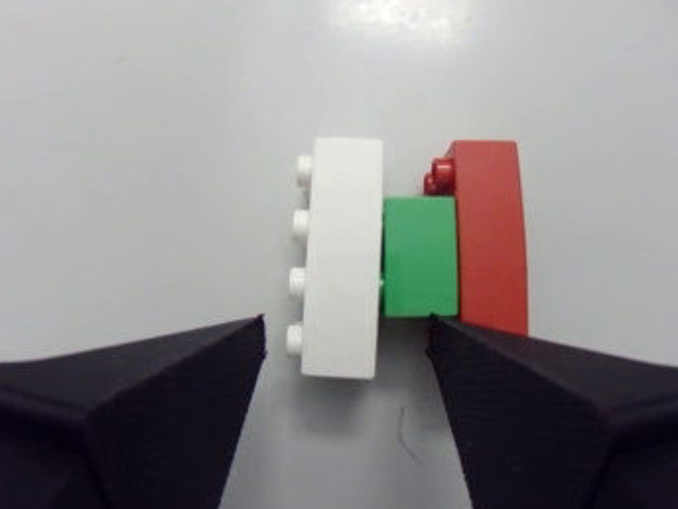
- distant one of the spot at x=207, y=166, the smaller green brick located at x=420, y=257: the spot at x=207, y=166
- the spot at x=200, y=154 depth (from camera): 15.1 cm
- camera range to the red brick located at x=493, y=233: 11.2 cm
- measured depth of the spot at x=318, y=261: 11.5 cm
